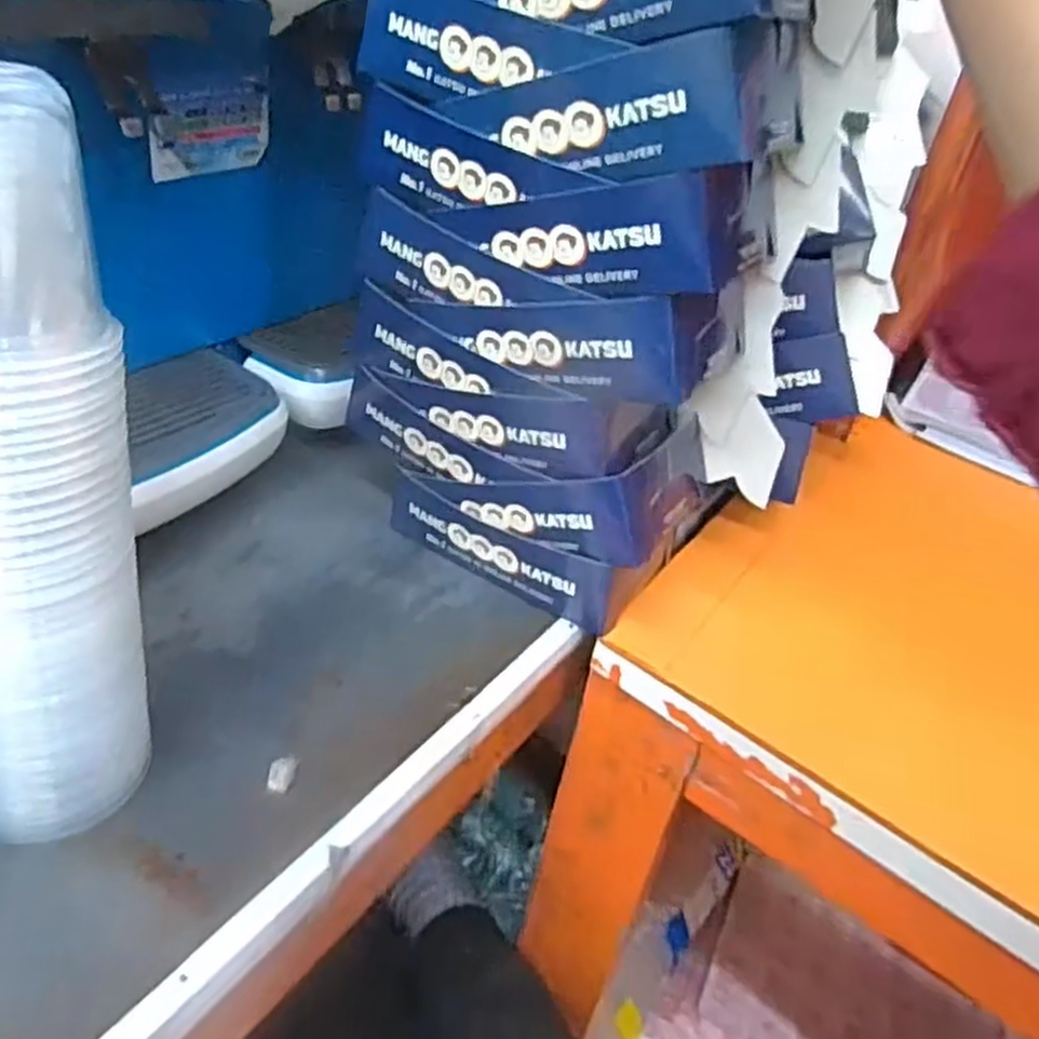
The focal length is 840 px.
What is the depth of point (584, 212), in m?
0.455
